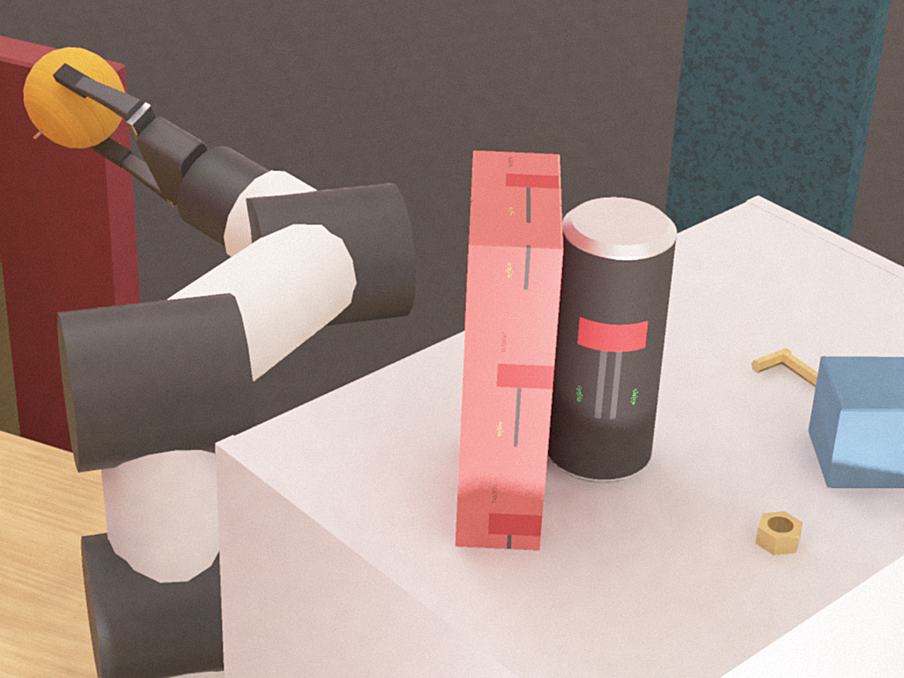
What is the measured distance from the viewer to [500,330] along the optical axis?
81.6 centimetres

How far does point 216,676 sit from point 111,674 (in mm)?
78

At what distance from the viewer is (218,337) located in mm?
1178

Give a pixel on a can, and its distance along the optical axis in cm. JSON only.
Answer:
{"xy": [610, 337], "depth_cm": 87.7}

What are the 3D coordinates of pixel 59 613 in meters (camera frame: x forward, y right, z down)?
(1.485, -0.307, 0.214)

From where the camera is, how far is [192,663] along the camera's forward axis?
48.63 inches

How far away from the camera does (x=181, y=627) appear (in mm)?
1217

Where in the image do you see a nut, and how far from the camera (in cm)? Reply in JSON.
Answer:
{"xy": [779, 532], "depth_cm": 88.3}

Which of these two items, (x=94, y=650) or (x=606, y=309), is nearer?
(x=606, y=309)

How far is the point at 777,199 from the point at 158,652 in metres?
1.645

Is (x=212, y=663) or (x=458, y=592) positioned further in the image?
(x=212, y=663)

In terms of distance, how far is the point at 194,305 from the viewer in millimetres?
1196

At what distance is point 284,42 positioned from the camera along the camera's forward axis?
394.0 cm

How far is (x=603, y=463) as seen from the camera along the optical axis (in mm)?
916

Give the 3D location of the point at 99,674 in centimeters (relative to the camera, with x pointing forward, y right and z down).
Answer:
(124.4, -23.1, 22.0)

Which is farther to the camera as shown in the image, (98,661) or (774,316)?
(98,661)

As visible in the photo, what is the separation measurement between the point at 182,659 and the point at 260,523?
0.325 metres

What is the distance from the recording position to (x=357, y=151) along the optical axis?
354.1cm

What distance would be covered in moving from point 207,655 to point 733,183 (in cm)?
162.0
